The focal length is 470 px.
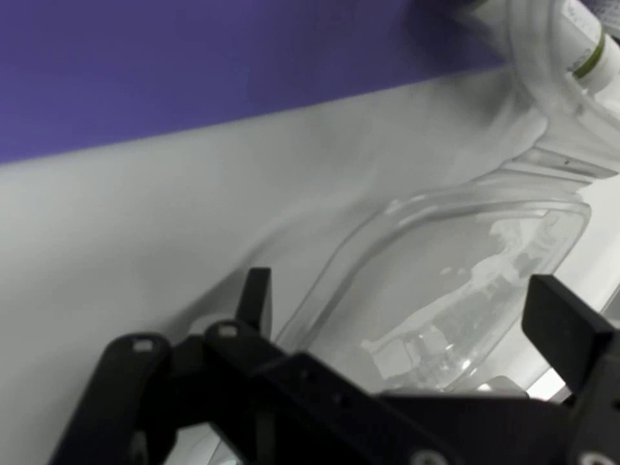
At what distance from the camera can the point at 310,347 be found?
0.651ft

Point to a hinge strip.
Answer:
(562, 161)

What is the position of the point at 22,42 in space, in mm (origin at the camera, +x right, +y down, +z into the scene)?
(-57, -38, 95)

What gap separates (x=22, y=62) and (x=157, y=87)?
0.092 ft

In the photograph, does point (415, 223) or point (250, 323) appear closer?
point (250, 323)

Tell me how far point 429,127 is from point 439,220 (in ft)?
0.160

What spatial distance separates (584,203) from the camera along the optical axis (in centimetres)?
29.9

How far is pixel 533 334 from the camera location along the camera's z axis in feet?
0.506

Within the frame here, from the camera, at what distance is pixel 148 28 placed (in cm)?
10.7

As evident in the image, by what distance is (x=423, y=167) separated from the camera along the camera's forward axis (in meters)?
0.188

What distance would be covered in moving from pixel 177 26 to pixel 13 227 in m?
0.060

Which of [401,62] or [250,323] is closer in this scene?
[250,323]

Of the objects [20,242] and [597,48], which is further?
[597,48]

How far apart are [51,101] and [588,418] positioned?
121mm

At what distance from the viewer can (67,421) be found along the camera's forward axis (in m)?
0.145

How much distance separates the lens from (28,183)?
0.108 metres

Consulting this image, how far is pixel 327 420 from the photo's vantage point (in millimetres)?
80

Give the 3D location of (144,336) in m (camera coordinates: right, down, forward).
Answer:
(-0.038, 0.024, 0.109)
